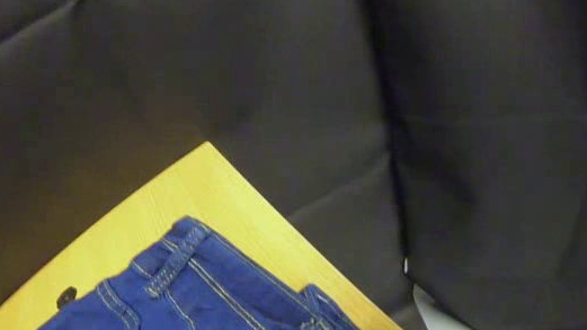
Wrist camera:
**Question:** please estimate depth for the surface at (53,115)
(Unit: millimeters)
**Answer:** 283 millimeters

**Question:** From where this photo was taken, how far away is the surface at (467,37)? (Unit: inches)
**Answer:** 13.2 inches

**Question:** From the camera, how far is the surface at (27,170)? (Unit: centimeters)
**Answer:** 29.0 centimeters

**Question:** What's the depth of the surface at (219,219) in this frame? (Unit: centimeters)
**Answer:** 27.9 centimeters

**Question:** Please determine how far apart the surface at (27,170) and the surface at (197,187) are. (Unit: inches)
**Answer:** 7.3 inches

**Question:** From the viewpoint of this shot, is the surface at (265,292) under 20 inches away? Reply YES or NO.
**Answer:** YES

